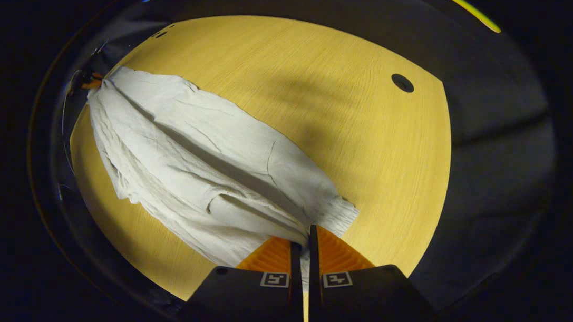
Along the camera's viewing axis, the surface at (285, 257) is 90 mm out.
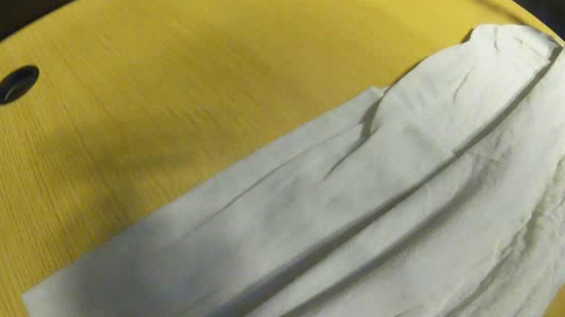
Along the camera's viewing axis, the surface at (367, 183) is 191 mm out.
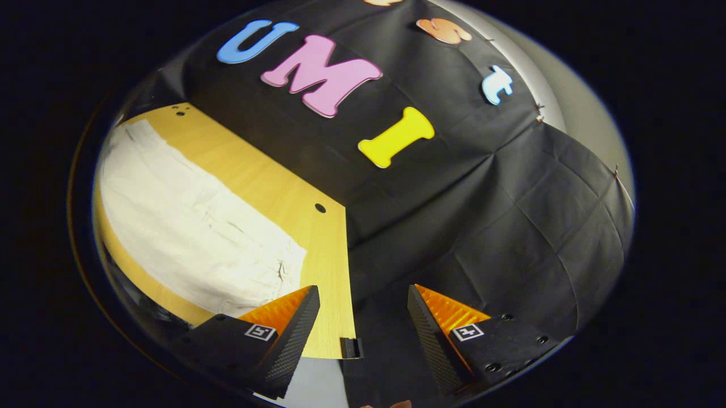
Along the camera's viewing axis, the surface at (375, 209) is 874 mm out.
